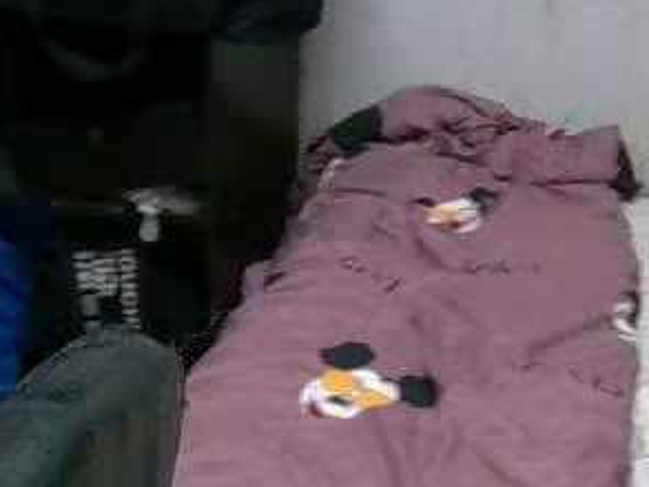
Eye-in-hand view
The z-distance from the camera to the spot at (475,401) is 30.3 in.
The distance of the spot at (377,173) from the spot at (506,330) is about 17.9 in.
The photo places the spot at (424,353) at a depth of 34.2 in.
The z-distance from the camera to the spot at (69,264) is 51.2 in.
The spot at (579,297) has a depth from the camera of 38.3 in.
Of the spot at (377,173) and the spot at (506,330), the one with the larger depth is the spot at (377,173).
